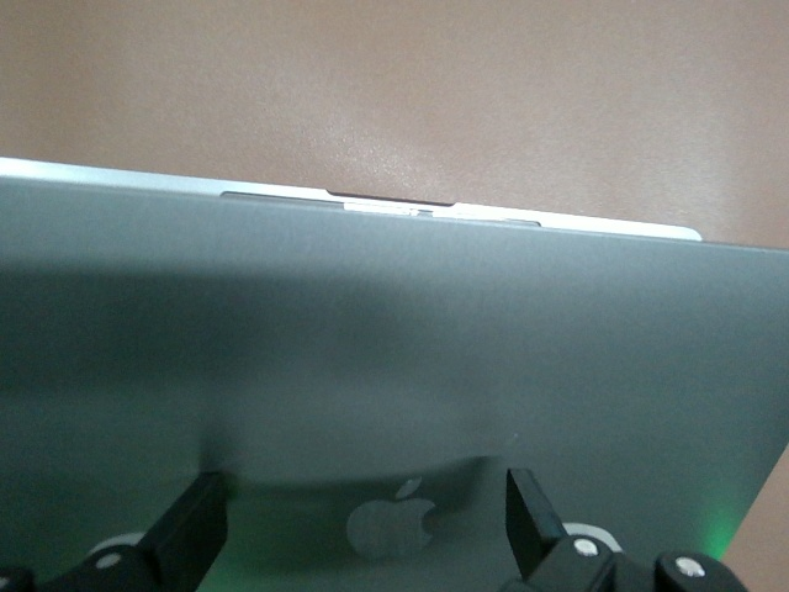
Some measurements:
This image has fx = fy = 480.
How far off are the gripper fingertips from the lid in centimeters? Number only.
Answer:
6.1
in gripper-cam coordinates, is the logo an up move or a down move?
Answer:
down
